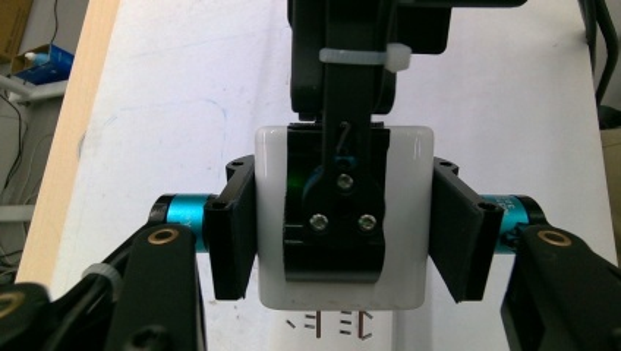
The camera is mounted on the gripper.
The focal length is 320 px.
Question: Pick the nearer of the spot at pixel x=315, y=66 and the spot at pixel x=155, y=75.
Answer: The spot at pixel x=315, y=66

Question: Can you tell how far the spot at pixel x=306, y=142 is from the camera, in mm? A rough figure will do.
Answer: About 84 millimeters

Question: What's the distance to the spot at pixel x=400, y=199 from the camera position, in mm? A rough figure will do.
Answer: About 86 millimeters

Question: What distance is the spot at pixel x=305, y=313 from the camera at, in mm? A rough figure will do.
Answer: About 223 millimeters

